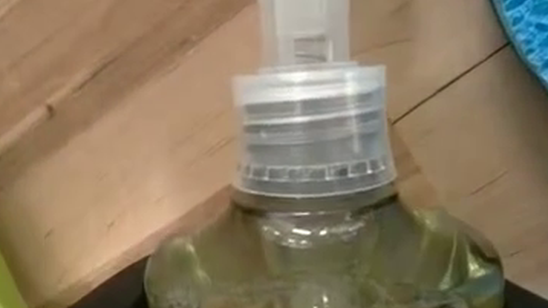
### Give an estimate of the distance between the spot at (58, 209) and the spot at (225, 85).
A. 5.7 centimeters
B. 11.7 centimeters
A

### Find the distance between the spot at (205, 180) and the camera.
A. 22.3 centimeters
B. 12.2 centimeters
B

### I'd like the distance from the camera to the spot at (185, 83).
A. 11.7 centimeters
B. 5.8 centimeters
A

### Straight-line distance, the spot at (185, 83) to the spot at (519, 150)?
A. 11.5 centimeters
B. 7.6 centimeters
B

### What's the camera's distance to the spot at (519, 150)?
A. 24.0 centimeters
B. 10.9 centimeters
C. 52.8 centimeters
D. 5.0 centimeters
B

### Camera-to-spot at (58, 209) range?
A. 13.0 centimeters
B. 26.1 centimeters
A

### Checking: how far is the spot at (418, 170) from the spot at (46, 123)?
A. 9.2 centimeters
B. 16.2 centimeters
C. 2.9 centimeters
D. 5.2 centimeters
A

